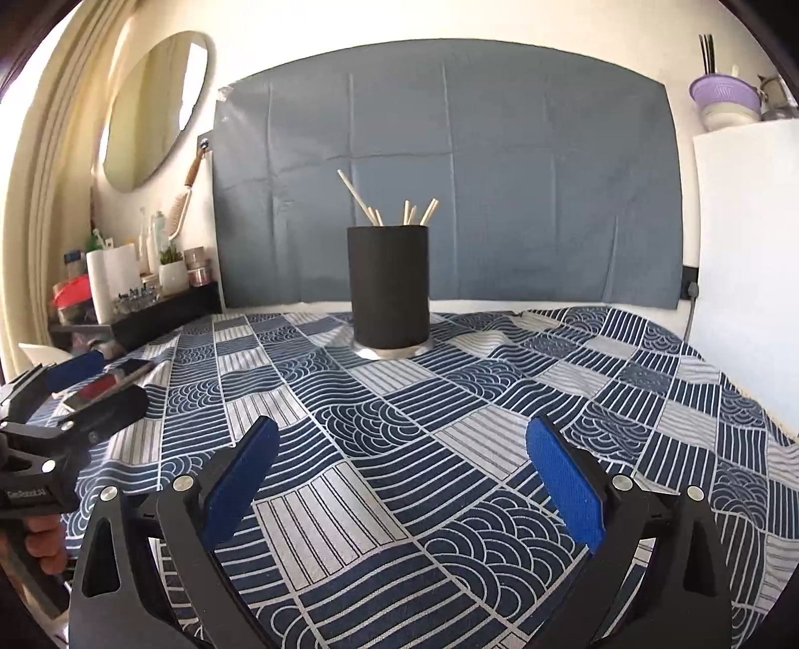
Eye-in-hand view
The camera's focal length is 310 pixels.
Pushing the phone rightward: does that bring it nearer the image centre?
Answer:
Yes.
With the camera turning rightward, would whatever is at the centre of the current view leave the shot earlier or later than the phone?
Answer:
Later.
